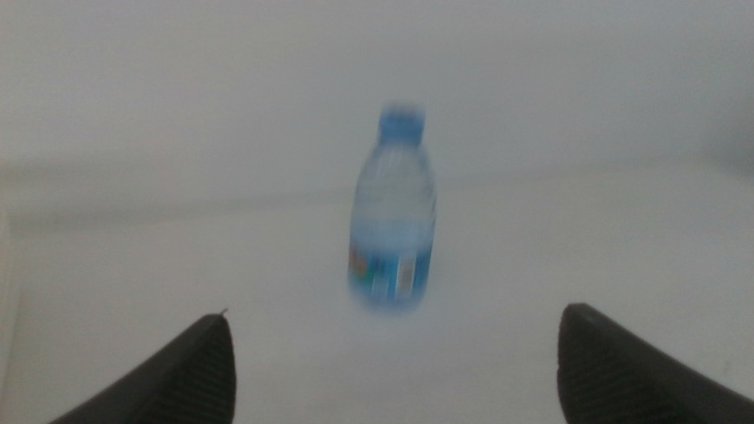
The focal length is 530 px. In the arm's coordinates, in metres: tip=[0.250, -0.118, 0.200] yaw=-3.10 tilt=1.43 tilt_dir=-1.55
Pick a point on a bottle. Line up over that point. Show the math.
Bottle: pixel (391, 231)
Spot straight below the gripper: below the picture
Gap right in the picture ≈ 0.021 m
Gap up in the picture ≈ 0.232 m
Picture right, in the arm's axes = (cos(yaw), sin(yaw)) = (cos(-3.10), sin(-3.10)) = (-0.999, -0.042)
Picture up, in the arm's axes = (-sin(yaw), cos(yaw)) = (0.042, -0.999)
Move = gap right × picture right + gap up × picture up = 0.021 × (-0.999, -0.042) + 0.232 × (0.042, -0.999) = (-0.011, -0.233) m
New position = tip + move = (0.250, -0.118) + (-0.011, -0.233) = (0.239, -0.351) m
Length of the move = √((-0.011)² + (-0.233)²) = 0.233 m
Lined up to begin with (within 0.02 m)? 0.233 ≥ 0.02, so no
